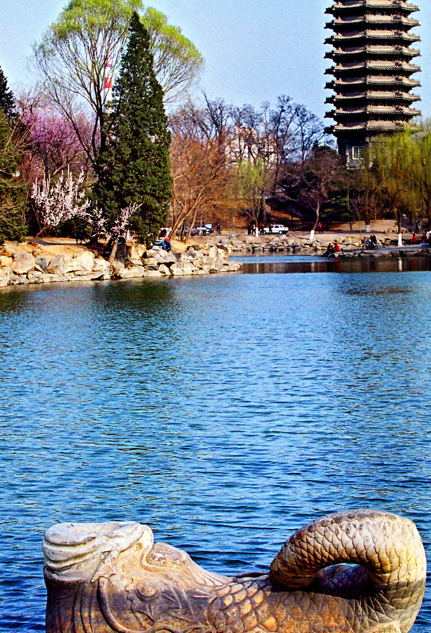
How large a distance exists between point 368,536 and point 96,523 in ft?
5.23

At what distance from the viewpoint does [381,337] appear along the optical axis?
22.1 m

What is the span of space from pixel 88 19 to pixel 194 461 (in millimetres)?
43879

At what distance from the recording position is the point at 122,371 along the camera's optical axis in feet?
57.9

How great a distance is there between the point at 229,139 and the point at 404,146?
14765 mm

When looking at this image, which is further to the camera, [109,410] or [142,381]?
[142,381]

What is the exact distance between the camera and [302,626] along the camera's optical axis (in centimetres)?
562

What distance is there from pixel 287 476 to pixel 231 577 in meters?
4.05

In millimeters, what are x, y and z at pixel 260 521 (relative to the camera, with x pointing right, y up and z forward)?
(390, -1762, 8348)

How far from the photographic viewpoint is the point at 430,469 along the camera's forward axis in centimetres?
1010

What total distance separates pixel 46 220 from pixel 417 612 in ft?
141

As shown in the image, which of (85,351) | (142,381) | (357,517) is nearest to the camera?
(357,517)

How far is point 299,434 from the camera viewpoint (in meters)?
11.9

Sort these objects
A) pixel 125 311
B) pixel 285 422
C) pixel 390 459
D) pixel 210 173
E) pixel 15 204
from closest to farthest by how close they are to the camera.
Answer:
pixel 390 459 < pixel 285 422 < pixel 125 311 < pixel 15 204 < pixel 210 173

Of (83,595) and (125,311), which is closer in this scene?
(83,595)

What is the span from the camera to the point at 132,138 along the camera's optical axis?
48.2m

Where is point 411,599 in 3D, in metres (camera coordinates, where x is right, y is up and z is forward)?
(1.12, -1.62, 5.60)

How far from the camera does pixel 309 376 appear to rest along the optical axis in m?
16.6

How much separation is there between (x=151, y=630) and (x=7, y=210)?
3705cm

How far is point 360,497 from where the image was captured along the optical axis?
909 centimetres

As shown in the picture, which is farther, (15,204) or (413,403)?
(15,204)

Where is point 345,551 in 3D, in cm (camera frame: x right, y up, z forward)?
(70, -127, 524)

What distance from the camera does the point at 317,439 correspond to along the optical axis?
11.6 m
